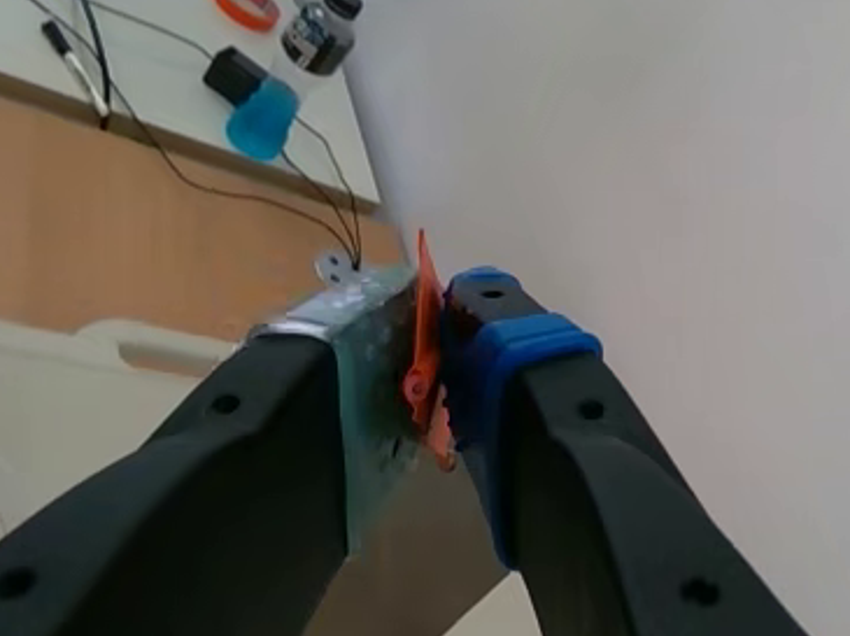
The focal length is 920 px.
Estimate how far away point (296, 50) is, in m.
0.969
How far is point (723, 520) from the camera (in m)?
0.717
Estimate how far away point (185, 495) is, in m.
0.075
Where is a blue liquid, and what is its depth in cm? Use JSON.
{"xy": [259, 124], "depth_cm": 103.5}
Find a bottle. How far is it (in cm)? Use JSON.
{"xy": [320, 31], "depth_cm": 95.8}
